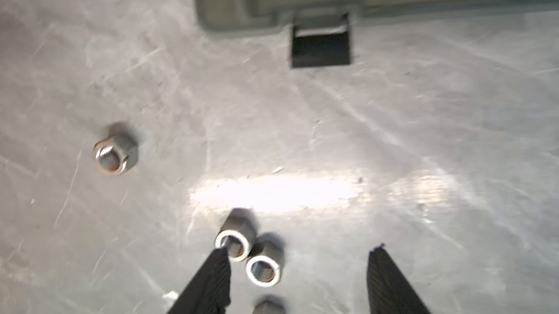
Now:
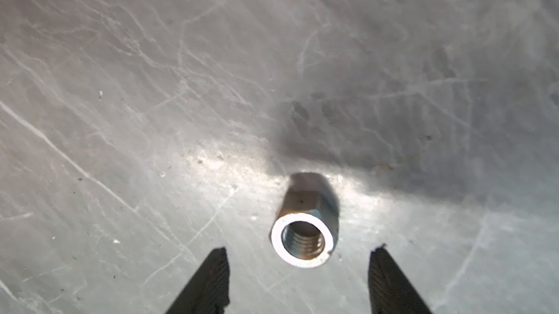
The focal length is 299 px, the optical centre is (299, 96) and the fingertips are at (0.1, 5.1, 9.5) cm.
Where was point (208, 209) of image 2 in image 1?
[73, 162]
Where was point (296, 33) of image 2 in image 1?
[81, 47]
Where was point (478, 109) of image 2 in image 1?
[175, 61]
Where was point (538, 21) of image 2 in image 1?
[180, 10]
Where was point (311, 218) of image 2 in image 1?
[107, 143]
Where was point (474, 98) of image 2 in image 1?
[171, 56]
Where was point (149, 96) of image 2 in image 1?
[25, 103]
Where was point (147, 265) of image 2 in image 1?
[53, 211]
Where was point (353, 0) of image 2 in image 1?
[100, 23]
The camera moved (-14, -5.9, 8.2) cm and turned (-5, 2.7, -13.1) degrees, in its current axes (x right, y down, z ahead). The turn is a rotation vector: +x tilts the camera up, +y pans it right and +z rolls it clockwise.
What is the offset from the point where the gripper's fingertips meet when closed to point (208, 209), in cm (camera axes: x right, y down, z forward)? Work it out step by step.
Match in image 1: (73, 162)
Lens distortion: small
Corrected for the turn = (73, 162) rotated by (5, -2.7, 13.1) degrees = (46, 81)
Disparity in x = 46 - 208 = -162 px
Pixels from centre = 46 - 299 = -253 px
Depth = (focal length · move right - pixels from centre · move ahead) / disparity = (299 · (-14) - (-253) · 8.2) / (-162) = (-4186 - (-2074.6)) / (-162) = -2111.4 / (-162) = 13.0 cm
Right of the camera ≈ -4.0 cm
Down from the camera ≈ 4.6 cm
From the fingertips = (right, down, depth) - fingertips = (-4.0, 4.6, 13.0) - (0.1, 5.1, 9.5) = (-4.1, -0.5, 3.5) cm
Is that point where the fingertips would close? no
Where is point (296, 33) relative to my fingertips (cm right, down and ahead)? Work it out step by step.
Match in image 1: (81, 47)
Lens distortion: small
Corrected for the turn = (81, 47) rotated by (5, -2.7, 13.1) degrees = (74, -36)
Disparity in x = 74 - 296 = -222 px
Pixels from centre = 74 - 299 = -225 px
Depth = (focal length · move right - pixels from centre · move ahead) / disparity = (299 · (-14) - (-225) · 8.2) / (-222) = (-4186 - (-1845)) / (-222) = -2341 / (-222) = 10.5 cm
Right of the camera = (x - centre x) · depth / focal length = (296 - 299) · 10.5 / 299 = -0.1 cm
Down from the camera = (y - centre y) · depth / focal length = (33 - 96) · 10.5 / 299 = -2.2 cm
From the fingertips = (right, down, depth) - fingertips = (-0.1, -2.2, 10.5) - (0.1, 5.1, 9.5) = (-0.2, -7.3, 1.0) cm
Is that point where the fingertips would close? no
